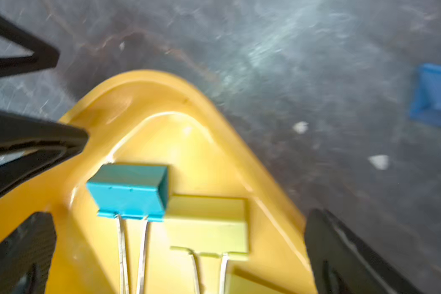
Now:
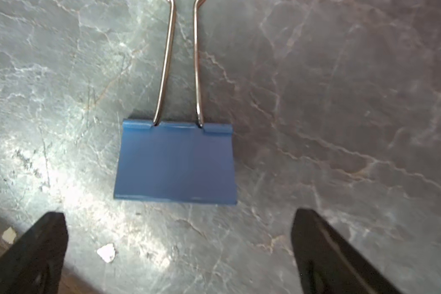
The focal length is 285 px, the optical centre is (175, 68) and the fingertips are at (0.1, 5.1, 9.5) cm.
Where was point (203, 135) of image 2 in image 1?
out of view
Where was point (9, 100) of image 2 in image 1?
[319, 33]
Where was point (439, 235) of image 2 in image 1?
out of view
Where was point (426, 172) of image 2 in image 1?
out of view
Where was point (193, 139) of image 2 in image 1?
out of view
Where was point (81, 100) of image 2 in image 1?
[376, 42]
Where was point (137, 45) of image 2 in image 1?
[429, 11]
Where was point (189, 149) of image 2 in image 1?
out of view
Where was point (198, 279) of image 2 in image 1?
out of view
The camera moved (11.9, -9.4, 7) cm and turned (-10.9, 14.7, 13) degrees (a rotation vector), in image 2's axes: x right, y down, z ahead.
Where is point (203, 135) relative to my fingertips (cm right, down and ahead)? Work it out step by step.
In image 1: out of view, so can't triangulate
Estimated depth ≈ 13.3 cm
Right of the camera ≈ 1.3 cm
Down from the camera ≈ 2.9 cm
Offset = (right, down, depth) − fingertips = (1.3, 2.9, 13.3) − (0.1, 5.1, 9.5) = (1.2, -2.2, 3.8) cm
Between the fingers? no
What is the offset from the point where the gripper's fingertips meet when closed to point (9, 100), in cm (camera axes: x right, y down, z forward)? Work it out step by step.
In image 1: (319, 33)
Lens distortion: small
Corrected for the turn = (319, 33) rotated by (10.9, -14.7, -13) degrees = (225, -41)
Shift in x = 225 − 9 = 216 px
Pixels from centre = 225 − 175 = 50 px
Depth = (focal length × move right − pixels from centre × move ahead) / shift = (285 × 11.9 − 50 × 7) / 216 = (3391.5 − 350) / 216 = 3041.5 / 216 = 14.1 cm
Right of the camera = (x − centre x) × depth / focal length = (9 − 175) × 14.1 / 285 = -8.2 cm
Down from the camera = (y − centre y) × depth / focal length = (100 − 68) × 14.1 / 285 = 1.6 cm
Offset = (right, down, depth) − fingertips = (-8.2, 1.6, 14.1) − (0.1, 5.1, 9.5) = (-8.3, -3.5, 4.6) cm
Between the fingers? no
